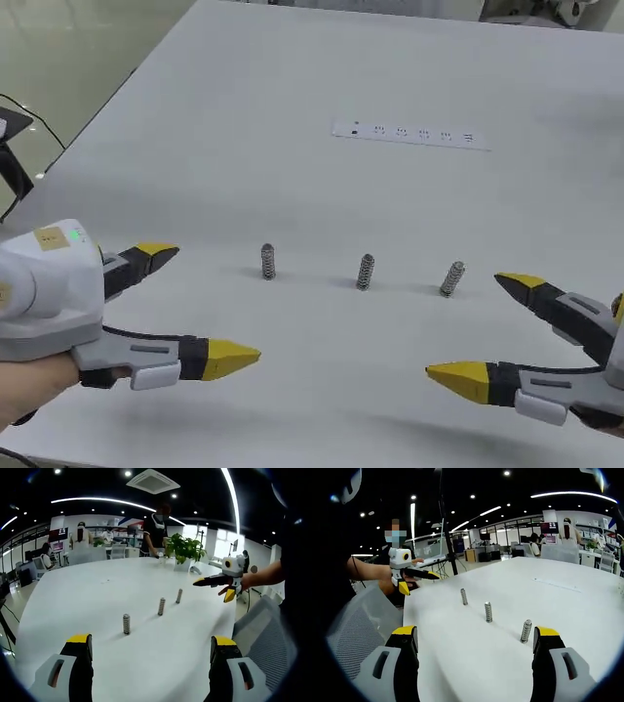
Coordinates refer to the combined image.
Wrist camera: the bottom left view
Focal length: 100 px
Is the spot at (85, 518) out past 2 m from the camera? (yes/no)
Yes
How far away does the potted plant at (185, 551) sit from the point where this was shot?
I'd say 0.81 m.
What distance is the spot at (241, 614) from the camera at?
The camera is 1.61 m from the spot at (241, 614).
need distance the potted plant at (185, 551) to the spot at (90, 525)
About 4.94 m, straight-line.
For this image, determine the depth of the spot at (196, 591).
0.50 m, roughly.
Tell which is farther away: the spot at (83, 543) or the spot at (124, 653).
I'd go with the spot at (83, 543).
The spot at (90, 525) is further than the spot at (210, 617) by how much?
The spot at (90, 525) is farther by 3.14 m.
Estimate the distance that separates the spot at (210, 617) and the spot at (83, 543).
Straight line: 2.46 m.
